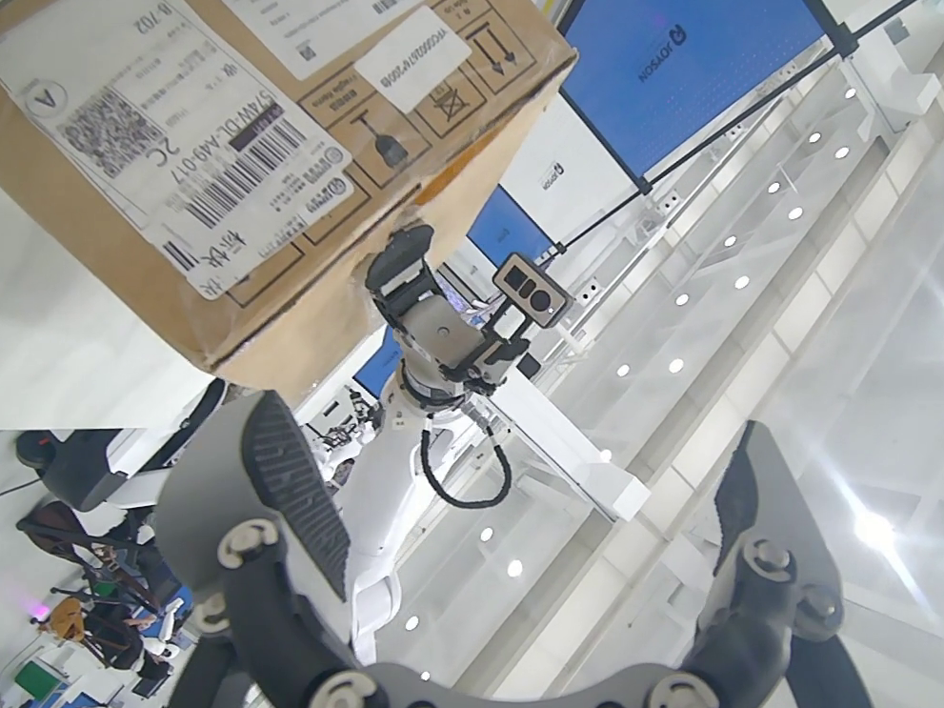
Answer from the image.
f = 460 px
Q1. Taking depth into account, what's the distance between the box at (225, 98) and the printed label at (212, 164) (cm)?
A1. around 2.8 cm

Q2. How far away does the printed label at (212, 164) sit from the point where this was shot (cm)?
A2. around 17.4 cm

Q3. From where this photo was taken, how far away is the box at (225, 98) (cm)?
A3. around 17.5 cm

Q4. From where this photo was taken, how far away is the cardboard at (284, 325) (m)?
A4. around 0.203 m

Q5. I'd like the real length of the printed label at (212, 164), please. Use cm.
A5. around 12.7 cm

